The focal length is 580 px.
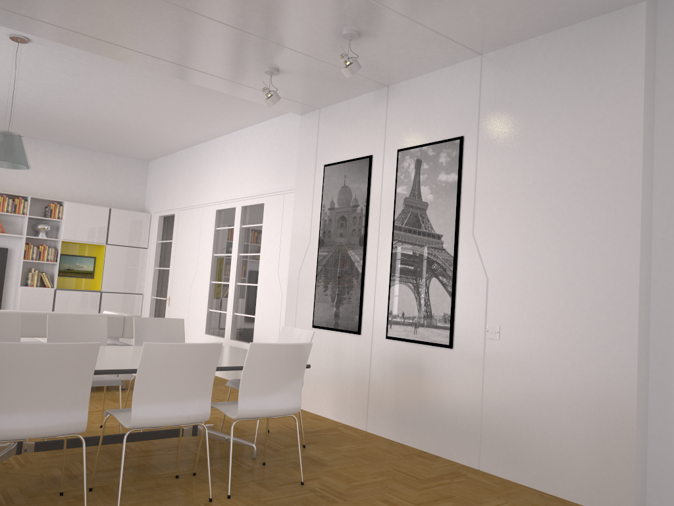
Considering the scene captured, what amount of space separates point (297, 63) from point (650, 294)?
3.47 meters

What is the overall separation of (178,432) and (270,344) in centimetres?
129

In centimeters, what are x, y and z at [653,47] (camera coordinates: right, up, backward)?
(212, 129, -391)

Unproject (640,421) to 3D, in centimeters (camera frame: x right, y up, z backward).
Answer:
(189, -113, -364)

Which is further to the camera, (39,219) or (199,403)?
(39,219)

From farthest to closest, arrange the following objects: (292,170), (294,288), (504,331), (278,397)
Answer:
(292,170) > (294,288) > (504,331) > (278,397)

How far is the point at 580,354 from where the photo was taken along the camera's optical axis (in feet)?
12.9

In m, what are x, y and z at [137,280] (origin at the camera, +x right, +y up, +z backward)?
(-3.60, -0.71, -10.51)

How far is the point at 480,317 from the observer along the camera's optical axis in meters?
4.59

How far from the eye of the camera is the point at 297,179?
6814mm

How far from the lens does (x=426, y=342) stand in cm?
500

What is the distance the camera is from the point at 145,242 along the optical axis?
418 inches

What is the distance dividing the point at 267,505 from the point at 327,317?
2769 mm

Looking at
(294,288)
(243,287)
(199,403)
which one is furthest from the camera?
(243,287)

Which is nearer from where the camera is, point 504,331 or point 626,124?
point 626,124

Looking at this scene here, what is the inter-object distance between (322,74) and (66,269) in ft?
22.0

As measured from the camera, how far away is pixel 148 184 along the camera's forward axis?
11.0m

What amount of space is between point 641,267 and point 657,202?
457 millimetres

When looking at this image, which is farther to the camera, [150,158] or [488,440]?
[150,158]

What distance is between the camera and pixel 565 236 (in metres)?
4.11

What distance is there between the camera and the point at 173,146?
9.73 metres

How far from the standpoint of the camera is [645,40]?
3830 millimetres

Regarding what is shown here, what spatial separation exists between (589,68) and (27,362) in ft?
13.0
